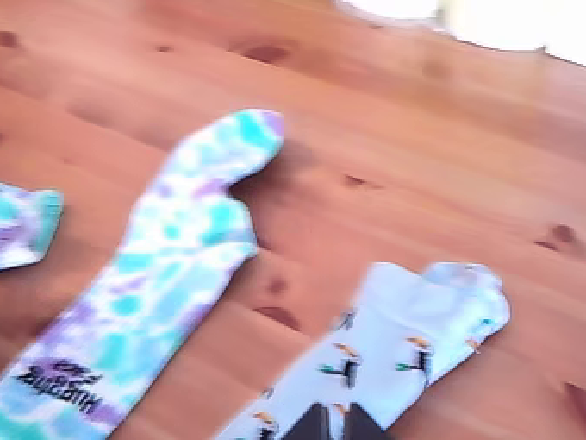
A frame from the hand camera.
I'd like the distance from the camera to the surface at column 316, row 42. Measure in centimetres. 70 cm
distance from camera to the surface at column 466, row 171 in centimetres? 55 cm
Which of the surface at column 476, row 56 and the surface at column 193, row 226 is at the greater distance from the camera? the surface at column 476, row 56
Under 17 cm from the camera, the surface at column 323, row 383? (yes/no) no
